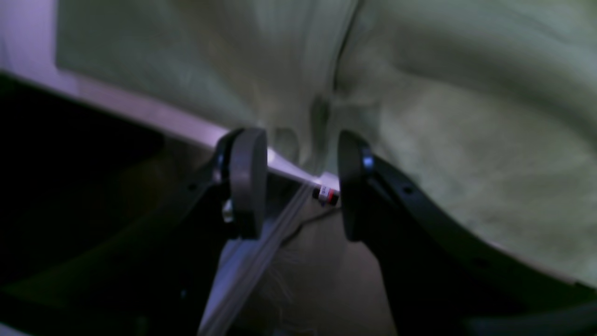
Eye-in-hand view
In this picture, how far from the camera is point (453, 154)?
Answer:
0.148 metres.
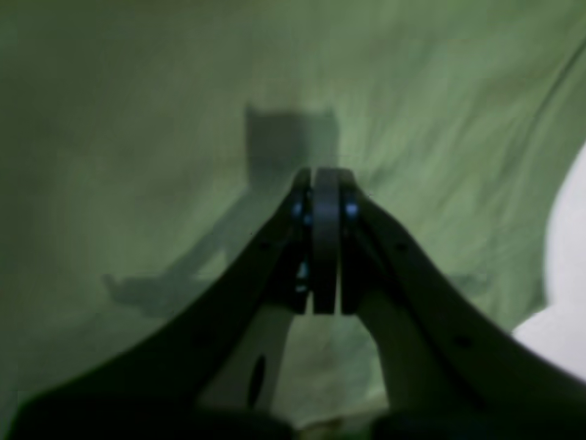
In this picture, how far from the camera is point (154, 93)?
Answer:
0.132 metres.
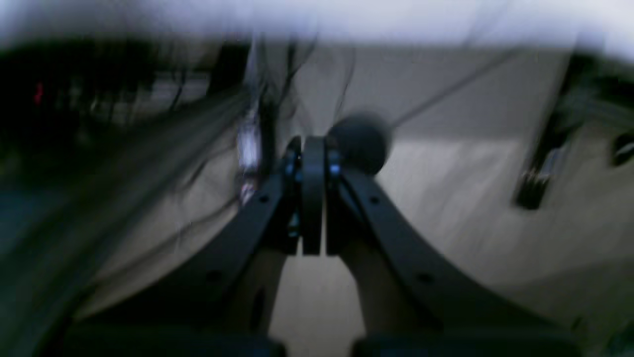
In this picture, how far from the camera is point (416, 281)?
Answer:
0.055 metres.
